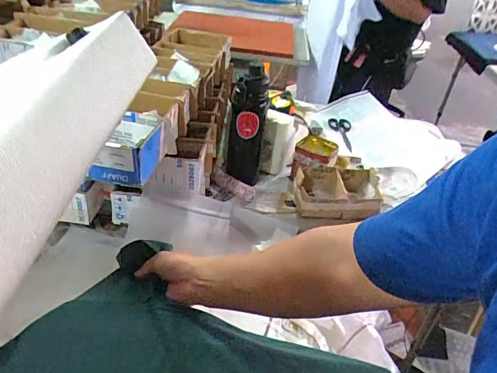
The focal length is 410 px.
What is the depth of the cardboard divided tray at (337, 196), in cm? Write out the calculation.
Opposite edges: (293, 193), (382, 197)
True size ≈ 19.9 cm
Size in the image = √((382 − 293)² + (197 − 193)²) = 89 px
Depth = focal length × true size ÷ size in the image = 410 × 19.9 ÷ 89 = 91.7 cm
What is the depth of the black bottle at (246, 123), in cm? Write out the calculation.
Opposite edges: (255, 62), (238, 180)
True size ≈ 25.7 cm
Size in the image = √((255 − 238)² + (180 − 62)²) = 119 px
Depth = focal length × true size ÷ size in the image = 410 × 25.7 ÷ 119 = 88.5 cm
